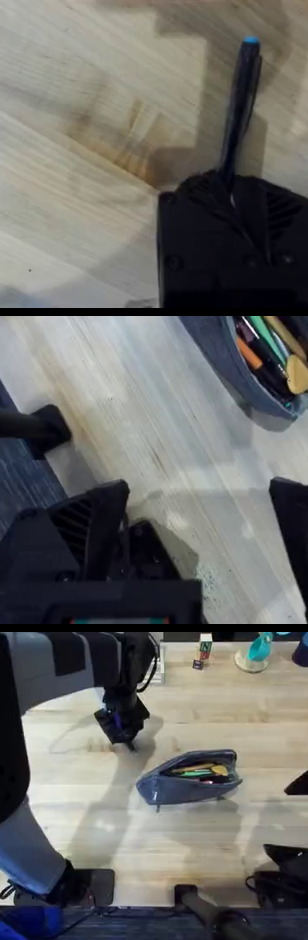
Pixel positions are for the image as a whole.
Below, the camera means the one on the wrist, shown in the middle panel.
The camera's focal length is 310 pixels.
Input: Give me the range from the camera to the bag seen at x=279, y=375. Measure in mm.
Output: 313 millimetres
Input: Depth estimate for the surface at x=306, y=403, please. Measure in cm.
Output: 31.8 centimetres
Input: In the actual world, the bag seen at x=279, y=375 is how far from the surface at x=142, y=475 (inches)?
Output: 7.4 inches
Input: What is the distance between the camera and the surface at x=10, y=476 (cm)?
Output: 132.3 centimetres
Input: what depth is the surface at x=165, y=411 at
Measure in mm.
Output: 366 millimetres
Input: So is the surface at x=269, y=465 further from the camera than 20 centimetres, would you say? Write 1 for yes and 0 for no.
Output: 1
